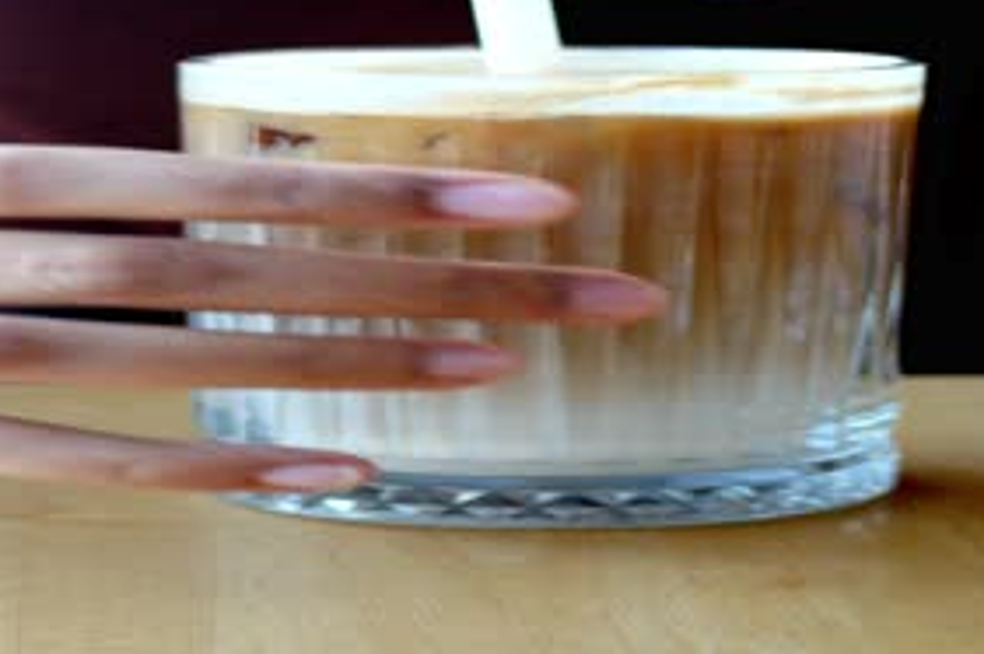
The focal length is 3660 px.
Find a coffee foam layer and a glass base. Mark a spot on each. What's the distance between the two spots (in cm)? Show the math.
Coffee foam layer: at (558, 85), depth ≈ 39.9 cm
Glass base: at (600, 494), depth ≈ 41.2 cm
Gap across the image ≈ 4.6 cm
Depth gap = 41.2 − 39.9 = 1.3 cm
Total distance = √(gap across the image² + depth gap²) = √(4.6² + 1.3²) = 4.8 cm
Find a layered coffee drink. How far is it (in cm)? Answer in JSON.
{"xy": [660, 211], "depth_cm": 40.6}
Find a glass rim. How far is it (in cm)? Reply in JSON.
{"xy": [572, 54], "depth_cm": 44.8}
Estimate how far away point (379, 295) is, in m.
0.39
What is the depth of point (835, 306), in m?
0.42
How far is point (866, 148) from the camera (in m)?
0.42
